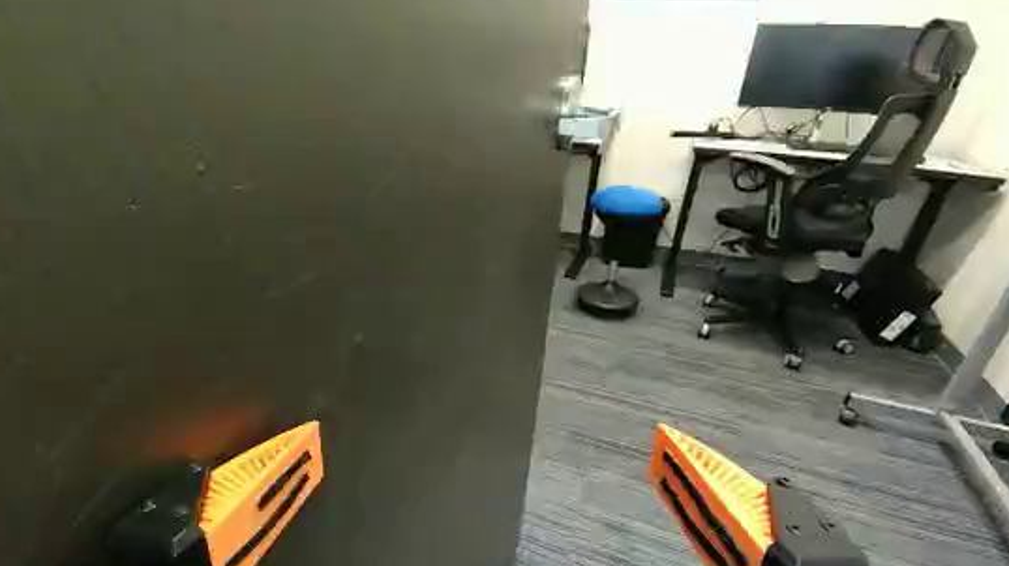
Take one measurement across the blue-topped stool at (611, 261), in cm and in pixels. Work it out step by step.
Actual size ≈ 61.3 cm
Edge pixels: (595, 315), (634, 188)
Size in pixels = √((634 − 595)² + (315 − 188)²) = 133 px
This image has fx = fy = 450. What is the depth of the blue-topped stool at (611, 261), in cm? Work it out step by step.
Distance = focal length × actual size / size in pixels = 450 × 61.3 / 133 = 207.4 cm
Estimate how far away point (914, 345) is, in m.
2.059
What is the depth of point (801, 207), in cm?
173.0
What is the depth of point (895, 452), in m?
1.470
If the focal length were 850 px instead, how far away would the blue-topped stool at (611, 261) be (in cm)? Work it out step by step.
Distance = focal length × actual size / size in pixels = 850 × 61.3 / 133 = 391.8 cm
